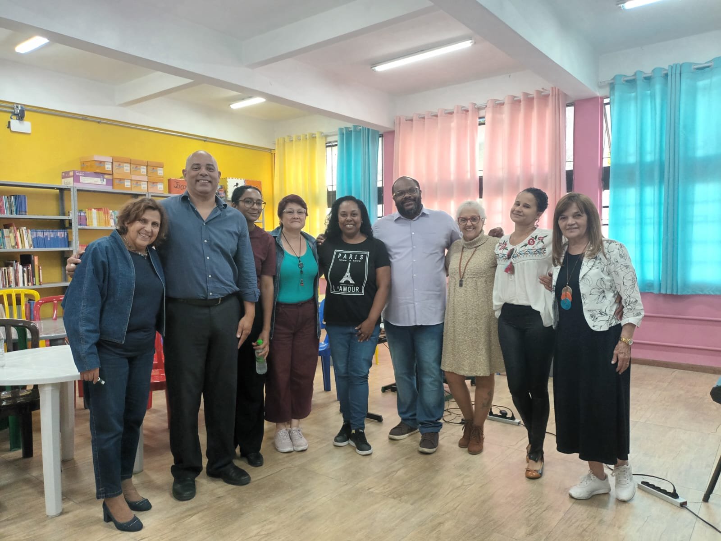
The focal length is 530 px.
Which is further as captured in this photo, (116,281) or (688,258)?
(688,258)

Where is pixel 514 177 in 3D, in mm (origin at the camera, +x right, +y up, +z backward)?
(1734, 1040, -5910)

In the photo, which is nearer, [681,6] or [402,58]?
[681,6]

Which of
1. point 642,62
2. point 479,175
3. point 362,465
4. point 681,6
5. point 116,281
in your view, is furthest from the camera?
point 479,175

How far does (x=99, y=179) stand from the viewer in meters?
6.14

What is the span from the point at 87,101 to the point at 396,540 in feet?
20.7

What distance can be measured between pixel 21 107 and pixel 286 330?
4906 mm

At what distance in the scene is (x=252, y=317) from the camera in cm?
258

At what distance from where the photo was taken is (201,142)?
758 cm

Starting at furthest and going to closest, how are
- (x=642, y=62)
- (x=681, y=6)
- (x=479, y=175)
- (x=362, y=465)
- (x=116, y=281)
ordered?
(x=479, y=175), (x=642, y=62), (x=681, y=6), (x=362, y=465), (x=116, y=281)

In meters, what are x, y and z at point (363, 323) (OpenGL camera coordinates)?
(0.02, -0.29, -2.87)

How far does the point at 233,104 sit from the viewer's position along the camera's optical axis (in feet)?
23.8

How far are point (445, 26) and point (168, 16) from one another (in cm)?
238

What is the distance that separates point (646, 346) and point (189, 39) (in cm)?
521

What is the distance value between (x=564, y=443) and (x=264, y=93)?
169 inches

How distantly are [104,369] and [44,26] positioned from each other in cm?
289

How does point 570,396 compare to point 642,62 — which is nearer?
point 570,396

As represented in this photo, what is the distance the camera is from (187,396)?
93.7 inches

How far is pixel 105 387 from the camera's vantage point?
2.05 m

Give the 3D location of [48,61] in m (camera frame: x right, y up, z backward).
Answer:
(-3.38, 2.27, -5.70)

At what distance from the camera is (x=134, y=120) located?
6.79 metres

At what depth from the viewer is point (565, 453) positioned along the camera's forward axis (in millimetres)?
2426

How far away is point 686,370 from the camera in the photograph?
16.4 feet
